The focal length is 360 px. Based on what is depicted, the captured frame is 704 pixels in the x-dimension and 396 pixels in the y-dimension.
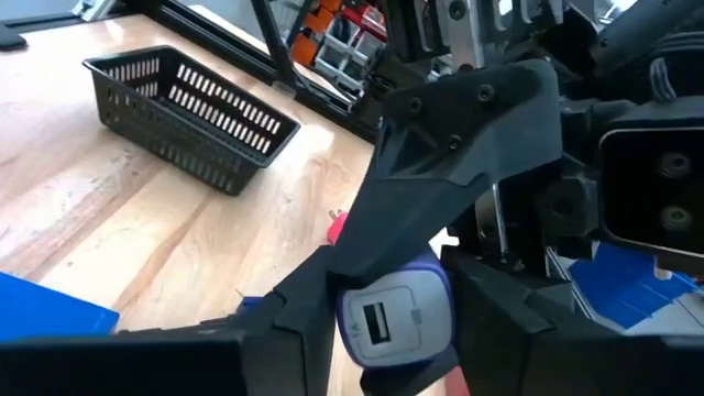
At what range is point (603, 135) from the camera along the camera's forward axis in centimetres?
12.3

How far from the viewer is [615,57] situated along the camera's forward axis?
0.155m

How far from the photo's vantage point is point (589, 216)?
12.7cm

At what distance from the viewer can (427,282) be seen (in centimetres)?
8.4

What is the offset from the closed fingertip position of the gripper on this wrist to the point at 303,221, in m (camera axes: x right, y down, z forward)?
(-0.060, 0.002, 0.235)

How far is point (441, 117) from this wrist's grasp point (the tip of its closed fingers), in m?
0.051

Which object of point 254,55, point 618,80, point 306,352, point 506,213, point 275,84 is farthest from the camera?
point 254,55

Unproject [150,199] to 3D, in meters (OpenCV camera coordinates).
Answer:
(-0.154, -0.001, 0.267)

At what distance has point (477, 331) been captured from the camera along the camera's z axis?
0.252ft

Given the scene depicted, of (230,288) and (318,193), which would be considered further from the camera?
(318,193)

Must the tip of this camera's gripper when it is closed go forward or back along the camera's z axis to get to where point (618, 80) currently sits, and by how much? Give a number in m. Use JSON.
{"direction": "forward", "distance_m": 0.048}

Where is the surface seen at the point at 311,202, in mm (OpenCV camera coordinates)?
(-45, 3, 375)

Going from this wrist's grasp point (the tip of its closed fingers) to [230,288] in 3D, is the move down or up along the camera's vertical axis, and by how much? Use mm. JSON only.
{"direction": "down", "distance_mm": 43}

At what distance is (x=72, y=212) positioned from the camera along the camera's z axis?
0.746 feet

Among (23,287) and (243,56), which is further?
(243,56)

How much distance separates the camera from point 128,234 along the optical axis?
0.775 feet

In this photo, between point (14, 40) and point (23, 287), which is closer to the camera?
point (23, 287)

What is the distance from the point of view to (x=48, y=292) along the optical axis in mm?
173

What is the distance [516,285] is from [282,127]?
32.8 centimetres

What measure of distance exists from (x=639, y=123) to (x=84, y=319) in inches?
9.78

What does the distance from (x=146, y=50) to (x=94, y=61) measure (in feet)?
0.217

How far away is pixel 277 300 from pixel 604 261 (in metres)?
3.448

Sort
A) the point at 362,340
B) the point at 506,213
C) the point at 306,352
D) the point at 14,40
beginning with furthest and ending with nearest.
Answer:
the point at 14,40
the point at 506,213
the point at 362,340
the point at 306,352

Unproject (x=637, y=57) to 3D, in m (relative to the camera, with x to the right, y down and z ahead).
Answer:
(0.122, -0.061, 0.151)

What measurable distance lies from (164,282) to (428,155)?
0.637ft

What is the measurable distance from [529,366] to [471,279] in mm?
24

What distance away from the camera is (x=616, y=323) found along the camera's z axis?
270.9 cm
